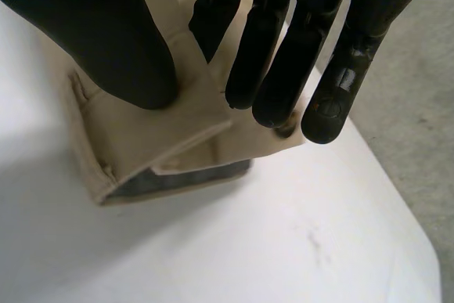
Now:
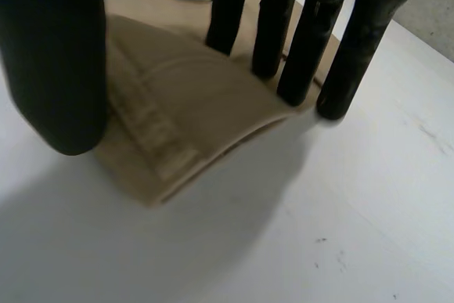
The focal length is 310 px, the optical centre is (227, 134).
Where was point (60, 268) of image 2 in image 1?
out of view
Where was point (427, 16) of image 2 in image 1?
[374, 122]
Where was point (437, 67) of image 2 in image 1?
[364, 172]
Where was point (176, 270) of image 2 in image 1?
out of view
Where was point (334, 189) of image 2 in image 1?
[180, 286]
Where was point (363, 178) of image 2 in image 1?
[218, 278]
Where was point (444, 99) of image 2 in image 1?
[351, 207]
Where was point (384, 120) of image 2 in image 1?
[275, 220]
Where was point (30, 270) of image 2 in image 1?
out of view
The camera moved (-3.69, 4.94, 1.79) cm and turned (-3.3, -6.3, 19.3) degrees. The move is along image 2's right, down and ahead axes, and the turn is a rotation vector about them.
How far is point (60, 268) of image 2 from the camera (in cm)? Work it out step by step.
Same point in image 1: out of view, so can't triangulate
Depth by eye ≈ 9.0 cm
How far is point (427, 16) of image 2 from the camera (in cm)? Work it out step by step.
Same point in image 1: (374, 122)
Lens distortion: small
Without the rotation = (374, 122) rotated by (3.3, 6.3, -19.3) degrees = (403, 46)
Shift in y = 46 - 16 = 30 px
Pixels from centre = 46 - 134 = -88 px
Depth = (focal length × move down - pixels from centre × move ahead) / shift = (310 × 4.94 - (-88) × 1.79) / 30 = (1531.4 - (-157.52)) / 30 = 1688.92 / 30 = 56.3 cm
